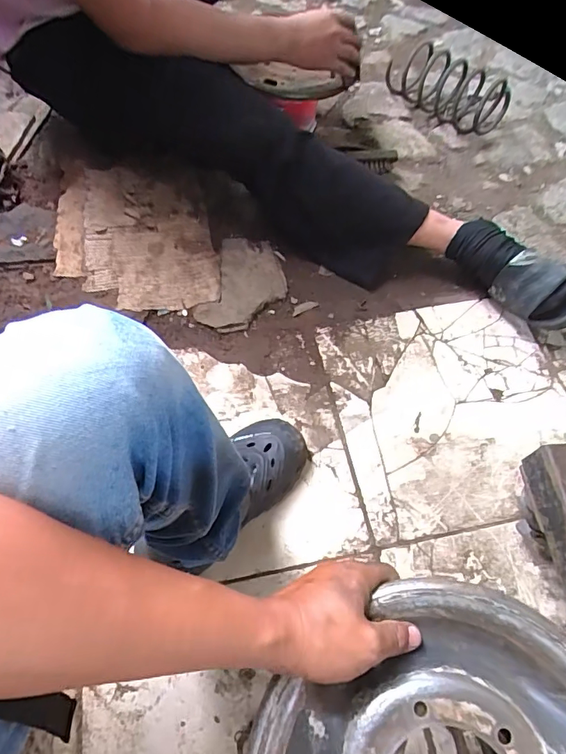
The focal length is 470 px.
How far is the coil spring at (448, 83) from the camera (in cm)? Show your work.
Opposite edges: (390, 60), (502, 118)
Real span ≈ 30.4 cm
Span in the image = √((502 − 390)² + (118 − 60)²) = 126 px
Depth = focal length × real span / span in the image = 470 × 30.4 / 126 = 113.4 cm
